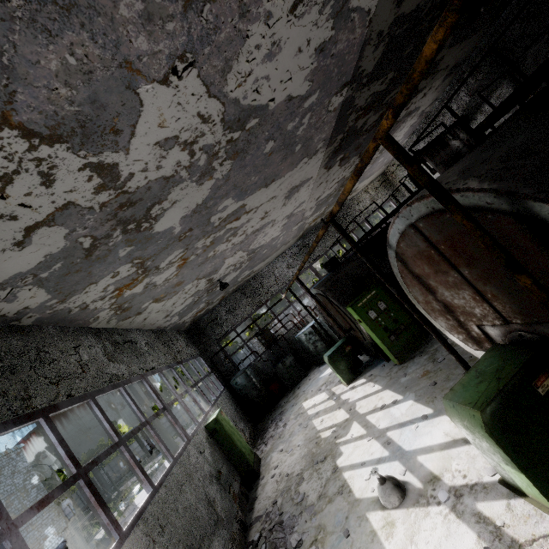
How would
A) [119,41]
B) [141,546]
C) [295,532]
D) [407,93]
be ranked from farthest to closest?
[295,532] > [141,546] > [119,41] > [407,93]

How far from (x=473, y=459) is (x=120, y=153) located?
712 cm

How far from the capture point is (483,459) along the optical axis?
4246 mm

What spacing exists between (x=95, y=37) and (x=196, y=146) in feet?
7.22

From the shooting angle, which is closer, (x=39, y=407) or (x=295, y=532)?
(x=39, y=407)

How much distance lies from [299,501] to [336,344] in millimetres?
5768

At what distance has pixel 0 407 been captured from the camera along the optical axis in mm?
4000

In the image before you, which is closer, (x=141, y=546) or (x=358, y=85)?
(x=141, y=546)

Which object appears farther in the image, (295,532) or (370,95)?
(370,95)

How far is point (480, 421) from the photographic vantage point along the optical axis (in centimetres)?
325

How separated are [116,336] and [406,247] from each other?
8639mm

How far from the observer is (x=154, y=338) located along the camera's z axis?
11602 millimetres

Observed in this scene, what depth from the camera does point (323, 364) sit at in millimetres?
15742

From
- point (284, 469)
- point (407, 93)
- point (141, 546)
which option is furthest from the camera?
point (284, 469)

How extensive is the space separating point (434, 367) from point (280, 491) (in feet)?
18.0

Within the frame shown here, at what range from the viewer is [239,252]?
11867 mm

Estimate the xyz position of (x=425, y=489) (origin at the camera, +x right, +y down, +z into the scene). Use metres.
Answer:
(2.49, 3.55, 4.53)

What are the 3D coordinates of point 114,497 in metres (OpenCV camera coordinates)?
(-17.47, 24.30, 29.97)

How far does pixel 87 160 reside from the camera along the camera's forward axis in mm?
3658

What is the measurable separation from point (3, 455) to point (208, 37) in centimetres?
4077

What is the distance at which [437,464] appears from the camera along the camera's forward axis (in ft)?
15.6

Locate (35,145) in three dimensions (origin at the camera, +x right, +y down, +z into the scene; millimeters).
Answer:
(-2687, -1452, 3088)

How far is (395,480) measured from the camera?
4.86m
